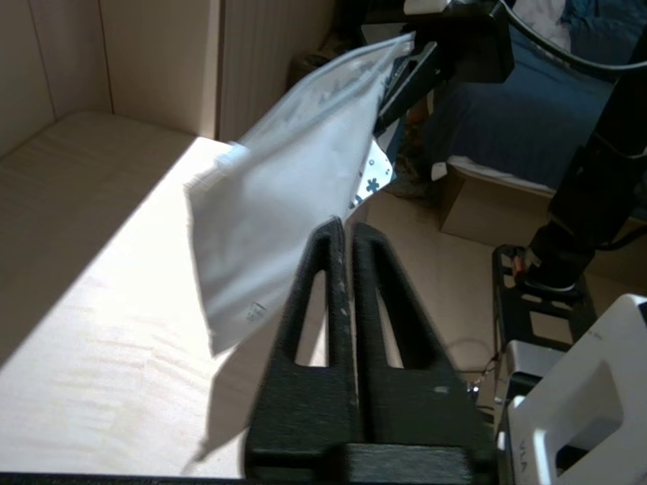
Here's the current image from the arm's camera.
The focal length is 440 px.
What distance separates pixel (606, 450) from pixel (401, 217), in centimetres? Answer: 139.2 cm
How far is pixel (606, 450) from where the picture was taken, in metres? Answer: 0.351 m
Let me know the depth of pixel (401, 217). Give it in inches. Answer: 67.6 in
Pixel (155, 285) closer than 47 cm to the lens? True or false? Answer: true
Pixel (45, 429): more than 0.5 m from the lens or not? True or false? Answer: false
